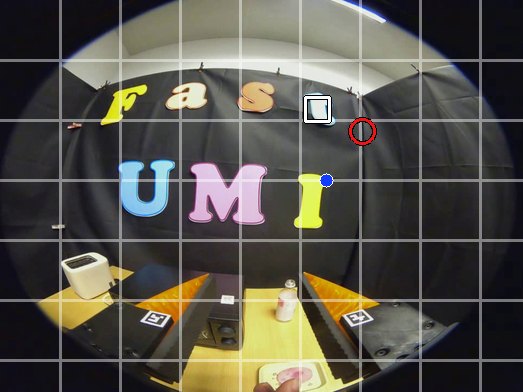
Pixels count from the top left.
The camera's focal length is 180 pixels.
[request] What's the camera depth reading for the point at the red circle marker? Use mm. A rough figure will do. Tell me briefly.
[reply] I'd estimate 953mm.
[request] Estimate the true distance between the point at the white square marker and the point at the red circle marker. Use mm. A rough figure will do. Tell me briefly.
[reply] About 342mm, straight-line.
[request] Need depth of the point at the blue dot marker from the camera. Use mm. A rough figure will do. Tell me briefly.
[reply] 895mm from the camera.
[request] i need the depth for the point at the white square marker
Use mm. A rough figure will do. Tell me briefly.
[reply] 897mm, roughly.
